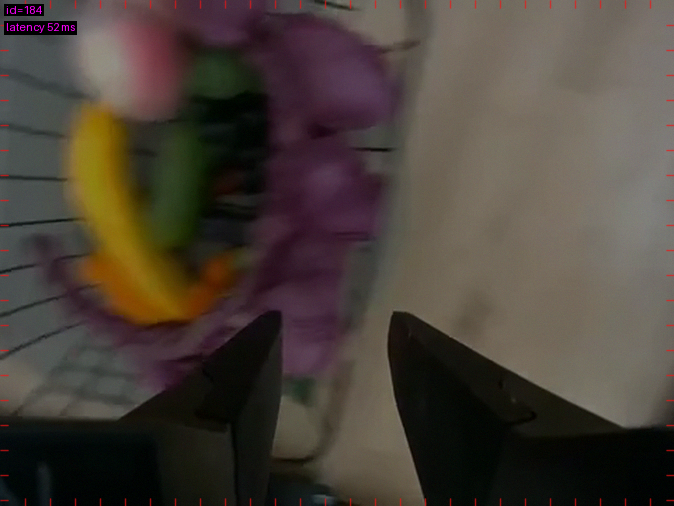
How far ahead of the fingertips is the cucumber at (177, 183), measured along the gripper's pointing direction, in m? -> approximately 0.203 m
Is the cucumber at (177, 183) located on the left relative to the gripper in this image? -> yes
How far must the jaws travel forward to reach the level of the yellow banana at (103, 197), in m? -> approximately 0.192 m
